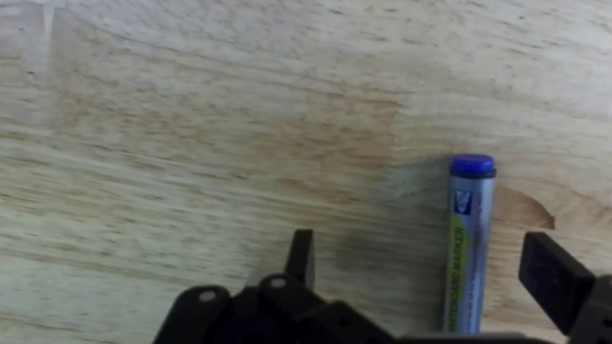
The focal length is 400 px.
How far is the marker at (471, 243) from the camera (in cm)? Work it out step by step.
True size ≈ 1.6 cm
Edges: (448, 242), (488, 245)
Apparent size = sqrt((488 - 448)^2 + (245 - 242)^2) = 40 px
Depth = focal length * true size / apparent size = 400 * 1.6 / 40 = 16.0 cm
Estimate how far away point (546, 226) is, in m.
0.186
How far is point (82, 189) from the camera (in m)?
0.175
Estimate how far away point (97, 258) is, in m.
0.184
